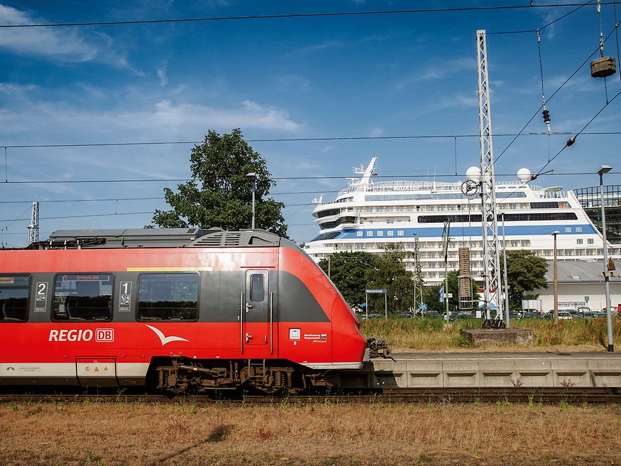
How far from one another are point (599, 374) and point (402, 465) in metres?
8.56

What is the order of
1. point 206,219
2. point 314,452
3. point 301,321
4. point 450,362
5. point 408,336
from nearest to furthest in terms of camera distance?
point 314,452 → point 301,321 → point 450,362 → point 408,336 → point 206,219

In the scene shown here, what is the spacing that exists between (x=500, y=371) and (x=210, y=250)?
8.01 m

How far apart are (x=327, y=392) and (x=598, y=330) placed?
14.4m

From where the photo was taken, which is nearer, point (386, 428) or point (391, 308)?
point (386, 428)

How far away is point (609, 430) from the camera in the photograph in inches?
350

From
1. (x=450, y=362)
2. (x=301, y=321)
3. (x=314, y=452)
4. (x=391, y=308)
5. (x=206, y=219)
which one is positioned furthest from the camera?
(x=391, y=308)

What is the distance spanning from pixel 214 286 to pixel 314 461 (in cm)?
490

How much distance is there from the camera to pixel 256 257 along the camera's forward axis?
11.3 metres

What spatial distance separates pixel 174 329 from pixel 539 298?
72428mm

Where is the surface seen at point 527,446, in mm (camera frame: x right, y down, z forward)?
(3477, 3426, 8086)

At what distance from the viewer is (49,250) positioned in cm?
1177

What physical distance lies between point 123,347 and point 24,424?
2.34 metres

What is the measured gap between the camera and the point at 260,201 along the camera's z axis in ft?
97.1

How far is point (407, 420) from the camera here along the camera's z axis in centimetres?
956

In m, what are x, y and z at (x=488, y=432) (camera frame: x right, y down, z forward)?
(3.09, 3.46, 8.73)

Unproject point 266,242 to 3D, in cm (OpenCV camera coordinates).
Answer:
(-102, 22, 1166)

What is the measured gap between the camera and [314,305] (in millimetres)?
10961

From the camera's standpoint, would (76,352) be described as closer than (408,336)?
Yes

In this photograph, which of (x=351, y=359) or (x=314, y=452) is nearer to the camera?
(x=314, y=452)

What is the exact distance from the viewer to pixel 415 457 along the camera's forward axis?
740 centimetres

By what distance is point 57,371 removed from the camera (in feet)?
37.1

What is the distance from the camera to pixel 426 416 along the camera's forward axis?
992cm
